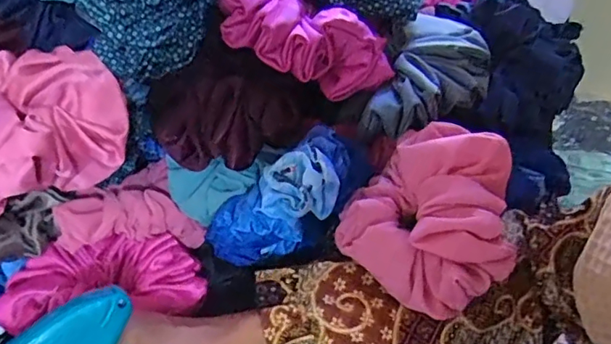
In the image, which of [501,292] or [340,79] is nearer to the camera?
[501,292]

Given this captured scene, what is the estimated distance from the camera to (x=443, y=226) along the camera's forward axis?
30.8 centimetres

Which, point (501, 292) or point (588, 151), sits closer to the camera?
point (501, 292)

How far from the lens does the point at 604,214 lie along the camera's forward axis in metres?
0.312

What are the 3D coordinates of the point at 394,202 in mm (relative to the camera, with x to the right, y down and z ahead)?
(58, 20, 349)

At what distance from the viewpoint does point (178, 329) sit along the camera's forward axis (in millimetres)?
318

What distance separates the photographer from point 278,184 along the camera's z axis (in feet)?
1.126

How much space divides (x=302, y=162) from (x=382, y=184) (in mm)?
56

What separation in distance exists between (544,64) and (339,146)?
217 mm

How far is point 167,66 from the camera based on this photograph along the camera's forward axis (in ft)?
1.237

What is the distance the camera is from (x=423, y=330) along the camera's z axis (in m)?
0.337

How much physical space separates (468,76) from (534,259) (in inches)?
5.27

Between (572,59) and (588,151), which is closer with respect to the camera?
(572,59)

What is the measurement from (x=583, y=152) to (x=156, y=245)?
0.595m

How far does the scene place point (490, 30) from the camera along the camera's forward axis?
16.76 inches

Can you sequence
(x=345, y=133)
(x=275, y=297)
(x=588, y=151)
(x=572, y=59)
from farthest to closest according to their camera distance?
(x=588, y=151) → (x=572, y=59) → (x=345, y=133) → (x=275, y=297)

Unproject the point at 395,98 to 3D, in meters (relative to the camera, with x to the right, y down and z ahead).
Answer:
(0.063, -0.052, 0.372)

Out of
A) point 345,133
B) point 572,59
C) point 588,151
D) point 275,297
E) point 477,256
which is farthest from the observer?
point 588,151

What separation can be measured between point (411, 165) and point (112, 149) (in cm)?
19.8

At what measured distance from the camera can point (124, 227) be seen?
1.305 feet

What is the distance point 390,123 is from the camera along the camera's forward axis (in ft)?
1.212

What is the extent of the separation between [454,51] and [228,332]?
0.247 m

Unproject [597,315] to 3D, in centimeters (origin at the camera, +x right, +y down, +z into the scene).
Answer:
(16.9, 8.3, 30.8)
